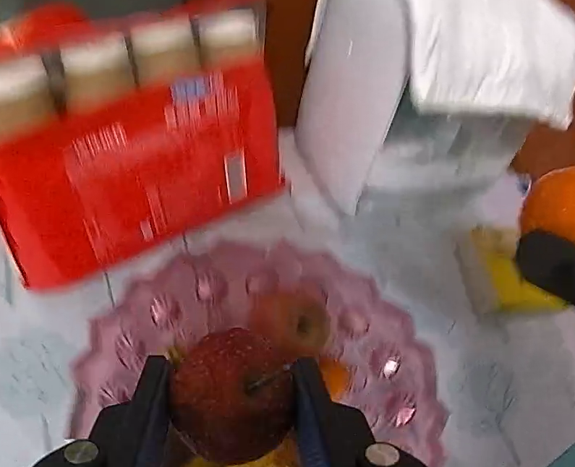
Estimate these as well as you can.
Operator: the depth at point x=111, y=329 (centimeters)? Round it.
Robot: Approximately 30 centimetres
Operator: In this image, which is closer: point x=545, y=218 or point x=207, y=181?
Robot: Point x=545, y=218
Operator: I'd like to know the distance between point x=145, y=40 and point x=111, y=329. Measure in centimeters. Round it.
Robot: Approximately 23 centimetres
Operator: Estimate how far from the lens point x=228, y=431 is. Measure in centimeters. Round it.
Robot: Approximately 10 centimetres
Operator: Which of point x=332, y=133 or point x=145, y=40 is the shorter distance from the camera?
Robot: Point x=145, y=40
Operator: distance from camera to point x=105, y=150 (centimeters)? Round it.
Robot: Approximately 32 centimetres
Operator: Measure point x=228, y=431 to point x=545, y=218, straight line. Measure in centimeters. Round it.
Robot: Approximately 12 centimetres
